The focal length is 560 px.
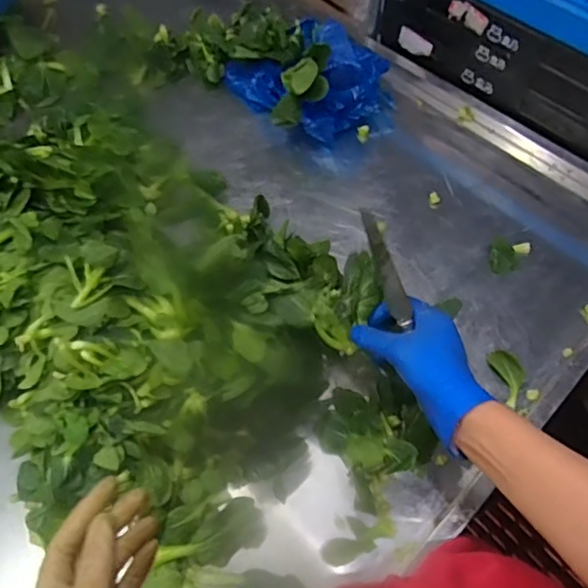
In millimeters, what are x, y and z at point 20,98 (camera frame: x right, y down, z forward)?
(-404, -289, 829)

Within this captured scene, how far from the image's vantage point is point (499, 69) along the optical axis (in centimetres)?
73.5

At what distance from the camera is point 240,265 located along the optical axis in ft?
1.812

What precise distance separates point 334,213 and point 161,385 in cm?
31.1

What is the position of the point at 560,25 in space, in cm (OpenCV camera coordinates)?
(30.6, -31.0, 64.7)

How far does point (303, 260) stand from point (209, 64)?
1.231 feet

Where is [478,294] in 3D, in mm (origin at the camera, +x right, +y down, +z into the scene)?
(219, 1, 668)

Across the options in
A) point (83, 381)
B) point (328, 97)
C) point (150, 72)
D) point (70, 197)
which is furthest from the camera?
point (150, 72)

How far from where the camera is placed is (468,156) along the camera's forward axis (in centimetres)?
86.4

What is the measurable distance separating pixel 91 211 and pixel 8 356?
19.6 centimetres

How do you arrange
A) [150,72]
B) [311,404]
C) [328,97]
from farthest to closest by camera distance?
[150,72] > [328,97] > [311,404]

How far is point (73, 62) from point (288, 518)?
767 mm

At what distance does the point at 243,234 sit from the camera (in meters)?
0.656

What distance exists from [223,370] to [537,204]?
55.1cm

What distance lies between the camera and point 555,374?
0.613m

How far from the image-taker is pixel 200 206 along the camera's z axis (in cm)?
66.7

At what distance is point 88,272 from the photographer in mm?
560

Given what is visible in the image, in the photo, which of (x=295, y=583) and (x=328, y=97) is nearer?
(x=295, y=583)

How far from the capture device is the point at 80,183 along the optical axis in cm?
64.7

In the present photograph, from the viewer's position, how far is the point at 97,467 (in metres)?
0.531

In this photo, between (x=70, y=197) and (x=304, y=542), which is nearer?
(x=304, y=542)

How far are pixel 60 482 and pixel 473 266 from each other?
1.674 ft

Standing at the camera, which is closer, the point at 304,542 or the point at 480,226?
the point at 304,542
